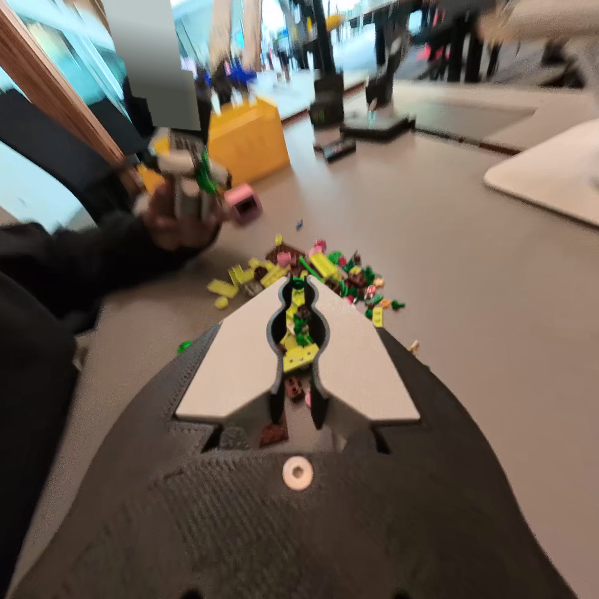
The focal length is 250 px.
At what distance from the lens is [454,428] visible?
2.43 inches

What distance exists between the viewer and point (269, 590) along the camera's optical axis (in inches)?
1.46

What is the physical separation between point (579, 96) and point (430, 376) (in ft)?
1.760

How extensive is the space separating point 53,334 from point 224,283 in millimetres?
201

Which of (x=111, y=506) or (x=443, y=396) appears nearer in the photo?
(x=111, y=506)

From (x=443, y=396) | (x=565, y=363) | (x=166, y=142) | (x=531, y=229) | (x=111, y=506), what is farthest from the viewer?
(x=166, y=142)

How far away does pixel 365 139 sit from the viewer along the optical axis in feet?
1.574

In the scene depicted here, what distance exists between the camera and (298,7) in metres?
3.491

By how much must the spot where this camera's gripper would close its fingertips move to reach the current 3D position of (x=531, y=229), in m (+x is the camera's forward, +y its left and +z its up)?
(0.078, -0.213, 0.050)

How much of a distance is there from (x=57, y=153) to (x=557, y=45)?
3.384 m

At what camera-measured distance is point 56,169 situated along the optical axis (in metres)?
0.966

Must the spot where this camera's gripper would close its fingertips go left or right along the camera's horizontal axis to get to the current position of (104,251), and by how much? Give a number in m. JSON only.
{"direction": "left", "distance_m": 0.276}

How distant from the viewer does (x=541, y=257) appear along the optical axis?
20.9cm

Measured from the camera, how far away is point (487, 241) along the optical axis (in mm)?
237

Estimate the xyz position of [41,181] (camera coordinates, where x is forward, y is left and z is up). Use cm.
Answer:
(351.9, 360.6, 165.3)

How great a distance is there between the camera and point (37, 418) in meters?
0.233

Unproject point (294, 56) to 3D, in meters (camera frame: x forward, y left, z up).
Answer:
(3.855, 0.069, 3.721)

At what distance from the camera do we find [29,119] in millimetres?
1018

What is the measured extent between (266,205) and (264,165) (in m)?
0.144

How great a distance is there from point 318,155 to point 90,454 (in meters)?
0.557

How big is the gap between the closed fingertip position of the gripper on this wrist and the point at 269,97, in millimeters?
1210

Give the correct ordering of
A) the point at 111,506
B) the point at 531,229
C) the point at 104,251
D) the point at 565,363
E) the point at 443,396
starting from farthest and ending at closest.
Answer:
the point at 104,251
the point at 531,229
the point at 565,363
the point at 443,396
the point at 111,506

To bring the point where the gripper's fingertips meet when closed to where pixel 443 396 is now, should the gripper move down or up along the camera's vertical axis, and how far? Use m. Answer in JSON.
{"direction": "down", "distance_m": 0.041}

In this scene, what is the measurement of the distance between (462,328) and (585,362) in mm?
66

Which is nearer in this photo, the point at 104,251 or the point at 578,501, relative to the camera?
the point at 578,501

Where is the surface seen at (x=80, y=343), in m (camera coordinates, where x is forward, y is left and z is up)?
(0.354, 0.309, -0.061)

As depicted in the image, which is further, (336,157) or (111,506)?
(336,157)
